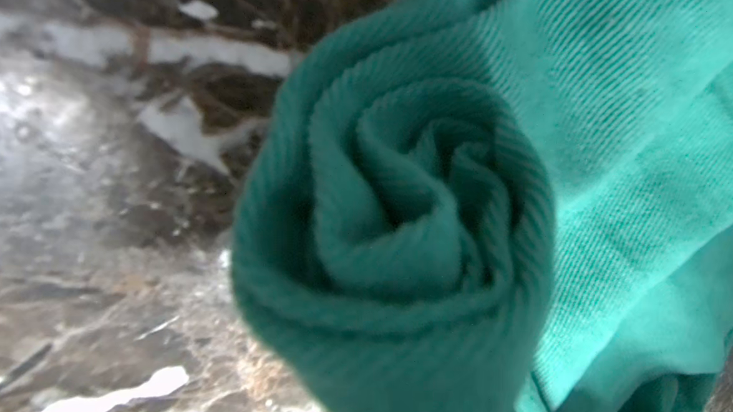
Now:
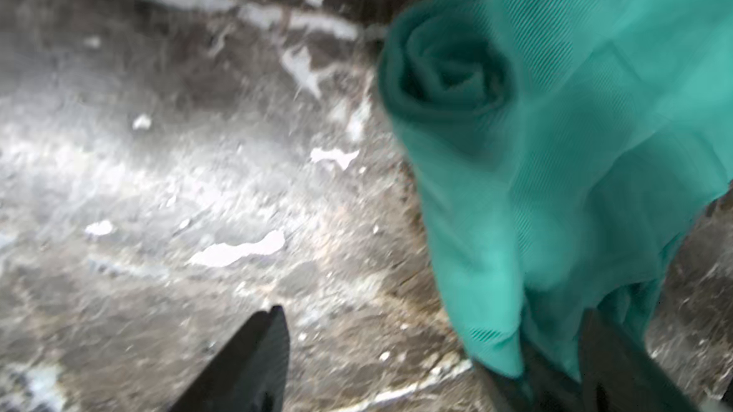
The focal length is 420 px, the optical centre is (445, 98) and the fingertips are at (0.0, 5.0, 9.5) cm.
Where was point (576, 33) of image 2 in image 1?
[673, 75]
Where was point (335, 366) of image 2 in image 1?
out of view
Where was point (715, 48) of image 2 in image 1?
out of view
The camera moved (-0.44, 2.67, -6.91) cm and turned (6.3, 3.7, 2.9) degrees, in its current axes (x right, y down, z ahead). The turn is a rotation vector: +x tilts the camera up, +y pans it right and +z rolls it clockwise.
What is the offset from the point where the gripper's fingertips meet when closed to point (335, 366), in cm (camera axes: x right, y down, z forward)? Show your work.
In image 1: out of view, so can't triangulate
Depth ≈ 18.9 cm
Right of the camera ≈ -4.9 cm
Down from the camera ≈ 11.3 cm
Offset = (right, down, depth) - fingertips = (-4.9, 11.3, 18.9) - (0.0, 5.0, 9.5) = (-4.9, 6.3, 9.4) cm
Between the fingers? no
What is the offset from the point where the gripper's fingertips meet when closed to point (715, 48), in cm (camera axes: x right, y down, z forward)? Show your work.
In image 1: out of view, so can't triangulate
Depth ≈ 22.6 cm
Right of the camera ≈ 14.6 cm
Down from the camera ≈ -2.5 cm
Offset = (right, down, depth) - fingertips = (14.6, -2.5, 22.6) - (0.0, 5.0, 9.5) = (14.6, -7.5, 13.1) cm
Between the fingers? no
